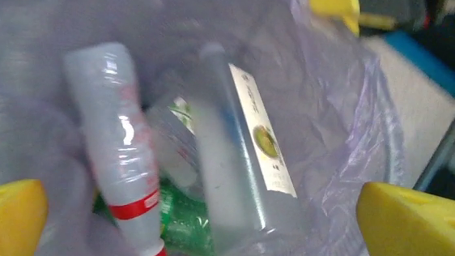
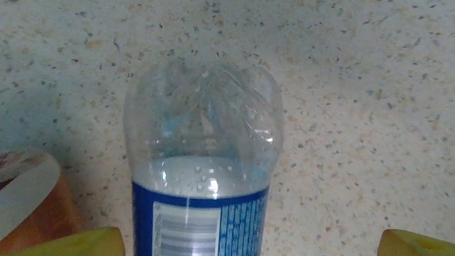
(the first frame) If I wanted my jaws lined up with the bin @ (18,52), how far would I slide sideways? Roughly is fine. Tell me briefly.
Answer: Something like 11 centimeters left.
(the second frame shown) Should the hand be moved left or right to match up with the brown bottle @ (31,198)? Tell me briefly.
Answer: Should be left.
